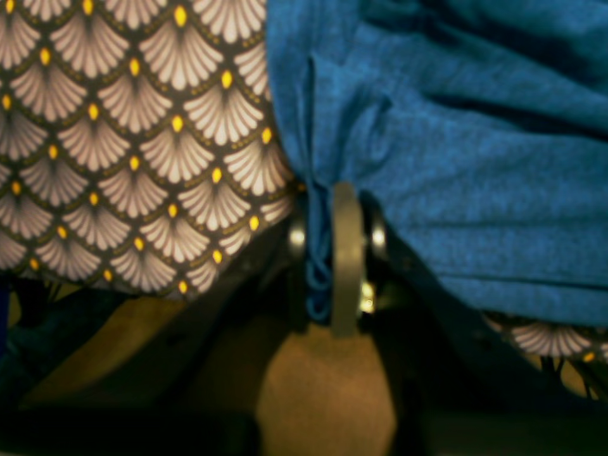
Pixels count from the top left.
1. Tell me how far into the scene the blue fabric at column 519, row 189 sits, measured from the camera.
0.128 m
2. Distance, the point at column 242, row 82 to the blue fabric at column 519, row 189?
0.118 m
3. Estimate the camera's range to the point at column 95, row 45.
0.147 m
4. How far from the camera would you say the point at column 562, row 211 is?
0.127 m
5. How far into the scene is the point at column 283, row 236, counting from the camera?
0.098 m
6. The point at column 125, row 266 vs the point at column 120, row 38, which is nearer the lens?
the point at column 120, row 38
